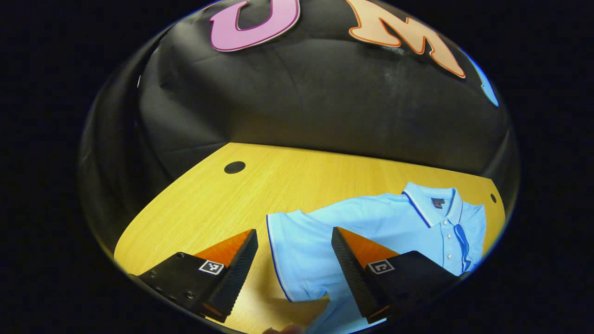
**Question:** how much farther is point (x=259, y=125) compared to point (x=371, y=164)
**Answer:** 6.2 centimeters

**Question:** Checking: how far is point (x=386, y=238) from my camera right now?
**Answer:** 15.8 centimeters

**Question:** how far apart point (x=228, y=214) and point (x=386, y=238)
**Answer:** 24.2 centimeters

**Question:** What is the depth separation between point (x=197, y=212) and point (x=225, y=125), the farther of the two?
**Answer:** 18.9 centimeters

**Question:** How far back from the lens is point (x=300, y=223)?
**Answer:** 19.4 centimeters

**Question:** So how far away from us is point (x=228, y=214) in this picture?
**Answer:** 20.9 centimeters

